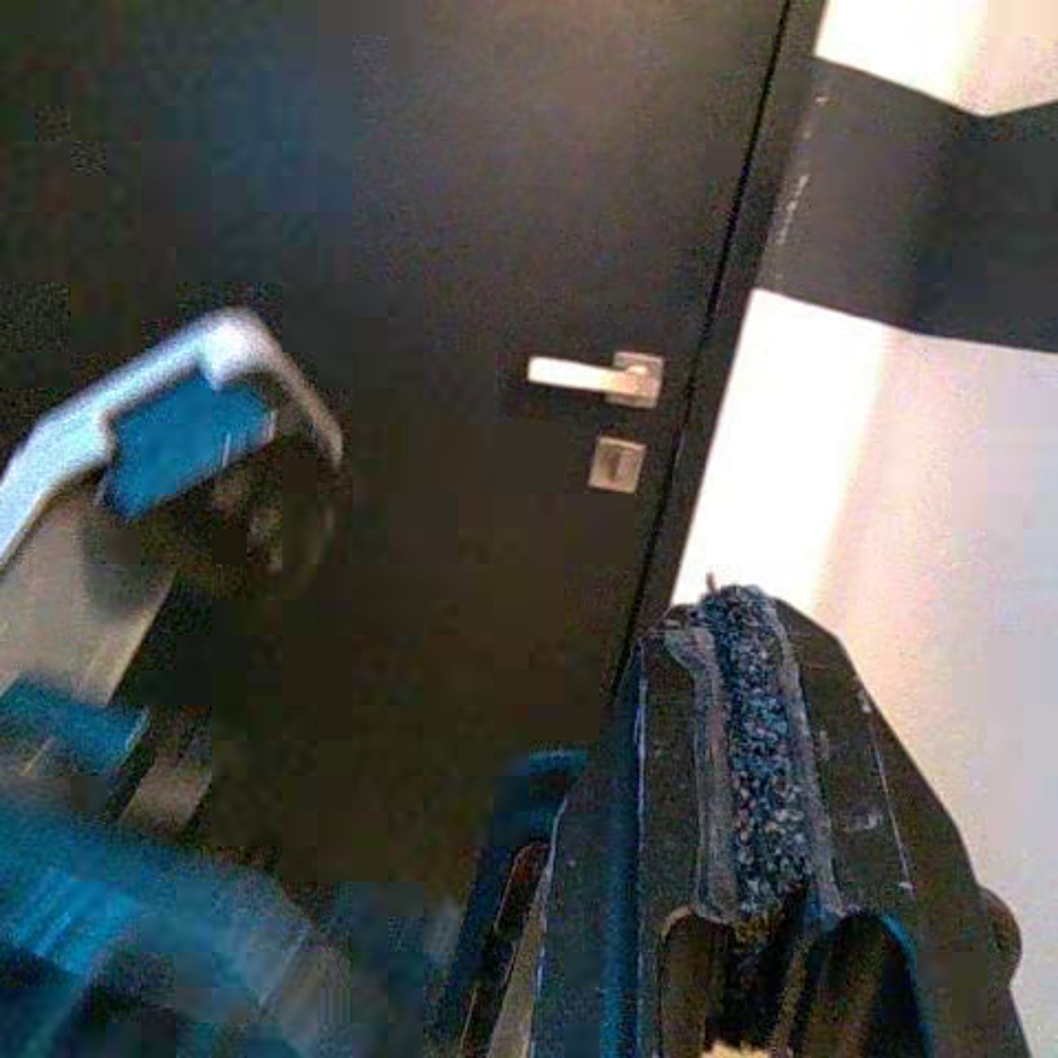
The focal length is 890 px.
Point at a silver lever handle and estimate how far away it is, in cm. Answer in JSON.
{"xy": [627, 384], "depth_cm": 87.5}
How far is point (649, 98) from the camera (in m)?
0.827
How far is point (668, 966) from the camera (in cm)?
6.4
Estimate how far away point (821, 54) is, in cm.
85.3
